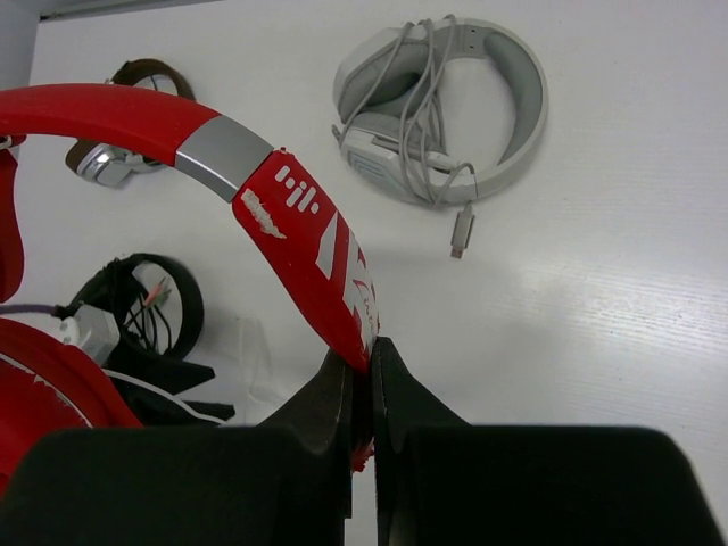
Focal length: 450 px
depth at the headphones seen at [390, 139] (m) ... 0.409
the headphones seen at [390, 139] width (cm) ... 19.7
